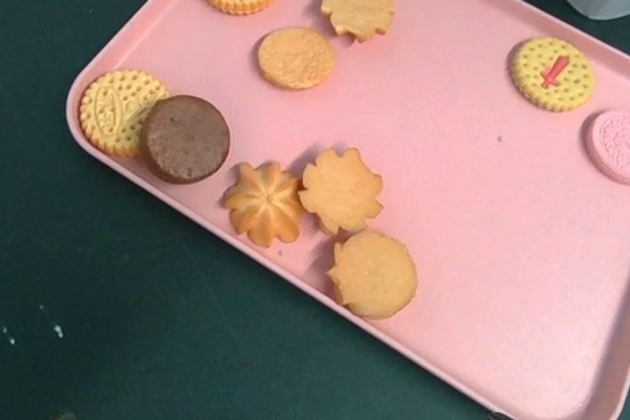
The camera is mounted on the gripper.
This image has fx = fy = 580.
Q1. Can you tell how far the tray at (x=538, y=241) is from the camera?
Options: 3.3 cm | 6.9 cm | 14.3 cm | 29.6 cm
A1. 29.6 cm

Q2. Does the dark brown cookie at (x=186, y=138) surpass 7 cm in width?
Options: No | Yes
A2. No

Q3. What's the spatial distance between the orange cookie at (x=343, y=188) and the dark brown cookie at (x=186, y=138)?
Options: 0.8 cm | 8.1 cm | 3.8 cm | 1.8 cm
A3. 8.1 cm

Q4. Depth estimate for the dark brown cookie at (x=186, y=138), please.
Options: 52.5 cm | 28.2 cm
A4. 28.2 cm

